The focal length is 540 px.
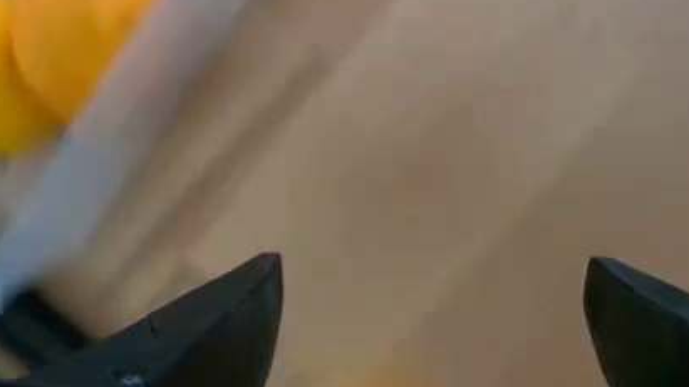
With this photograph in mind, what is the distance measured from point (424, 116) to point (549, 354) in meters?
0.11

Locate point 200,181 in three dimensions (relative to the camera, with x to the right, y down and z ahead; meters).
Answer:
(-0.061, -0.005, 0.235)

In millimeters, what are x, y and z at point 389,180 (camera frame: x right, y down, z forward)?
(19, -6, 225)

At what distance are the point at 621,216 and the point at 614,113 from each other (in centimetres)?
4.2

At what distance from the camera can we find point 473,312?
0.23 metres

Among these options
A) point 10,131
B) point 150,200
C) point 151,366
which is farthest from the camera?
point 150,200

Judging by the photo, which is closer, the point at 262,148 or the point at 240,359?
the point at 240,359

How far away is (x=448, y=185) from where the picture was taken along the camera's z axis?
22.3cm

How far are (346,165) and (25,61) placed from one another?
0.396 ft

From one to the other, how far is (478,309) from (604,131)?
8.9 centimetres

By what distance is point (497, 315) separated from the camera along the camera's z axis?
22.8 centimetres

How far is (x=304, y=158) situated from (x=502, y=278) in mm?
97

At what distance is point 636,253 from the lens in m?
0.22

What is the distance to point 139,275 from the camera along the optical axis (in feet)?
0.80

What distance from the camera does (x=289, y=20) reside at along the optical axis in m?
0.22

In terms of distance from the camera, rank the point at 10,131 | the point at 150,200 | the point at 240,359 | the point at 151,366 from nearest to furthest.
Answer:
the point at 151,366, the point at 240,359, the point at 10,131, the point at 150,200

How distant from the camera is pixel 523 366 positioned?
229 mm

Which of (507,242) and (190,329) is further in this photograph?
(507,242)

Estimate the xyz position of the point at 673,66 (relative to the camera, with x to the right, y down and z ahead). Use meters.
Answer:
(0.129, -0.050, 0.206)

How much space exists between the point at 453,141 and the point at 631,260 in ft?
0.29

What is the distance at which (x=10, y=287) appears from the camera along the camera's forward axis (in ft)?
0.80

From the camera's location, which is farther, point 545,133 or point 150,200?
point 150,200

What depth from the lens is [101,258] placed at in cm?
24.5
